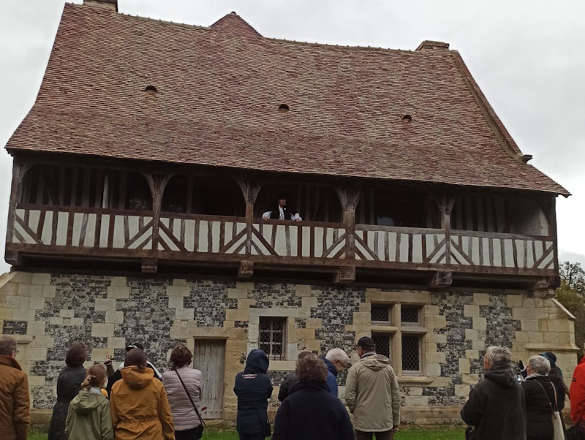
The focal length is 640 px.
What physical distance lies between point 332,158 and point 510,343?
514 cm

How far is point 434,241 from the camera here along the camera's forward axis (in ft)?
40.0

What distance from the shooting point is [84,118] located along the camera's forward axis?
40.0 feet

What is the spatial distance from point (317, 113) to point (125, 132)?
4.35m

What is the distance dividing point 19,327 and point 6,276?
97 cm

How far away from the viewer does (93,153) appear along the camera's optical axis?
1092 centimetres

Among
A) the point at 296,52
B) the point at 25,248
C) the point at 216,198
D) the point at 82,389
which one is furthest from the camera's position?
the point at 296,52

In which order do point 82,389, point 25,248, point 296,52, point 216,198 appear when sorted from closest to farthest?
point 82,389 → point 25,248 → point 216,198 → point 296,52

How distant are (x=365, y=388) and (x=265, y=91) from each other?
1011cm

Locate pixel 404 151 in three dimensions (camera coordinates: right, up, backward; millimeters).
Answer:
(2337, 1424, -13266)

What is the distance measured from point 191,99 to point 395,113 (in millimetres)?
4648

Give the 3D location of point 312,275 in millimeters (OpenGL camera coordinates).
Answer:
(387, -1076, -12250)

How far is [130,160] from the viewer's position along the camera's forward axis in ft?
36.8

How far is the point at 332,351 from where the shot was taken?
5660mm

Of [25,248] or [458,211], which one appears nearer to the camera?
[25,248]

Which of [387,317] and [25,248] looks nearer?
[25,248]

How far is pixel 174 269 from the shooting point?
11.8 meters

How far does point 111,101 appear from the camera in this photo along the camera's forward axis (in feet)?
42.5

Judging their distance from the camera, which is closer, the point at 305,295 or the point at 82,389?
the point at 82,389

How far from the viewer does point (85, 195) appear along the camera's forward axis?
1188 cm

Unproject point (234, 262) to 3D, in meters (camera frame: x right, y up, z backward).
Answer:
(-1.04, -0.76, -11.38)

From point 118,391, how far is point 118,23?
501 inches

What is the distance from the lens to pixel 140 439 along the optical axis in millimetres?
4469
